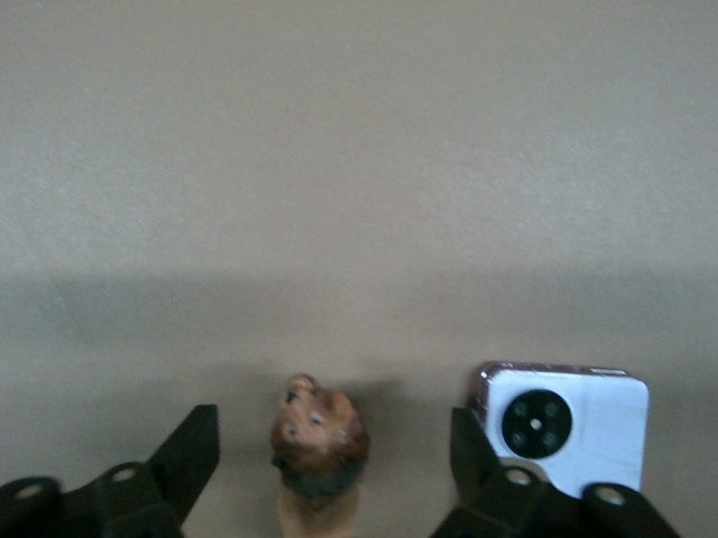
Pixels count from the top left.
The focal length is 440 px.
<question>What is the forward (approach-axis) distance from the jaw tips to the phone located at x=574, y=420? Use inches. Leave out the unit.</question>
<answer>1.0</answer>
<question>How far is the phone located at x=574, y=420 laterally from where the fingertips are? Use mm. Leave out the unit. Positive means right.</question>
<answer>104</answer>
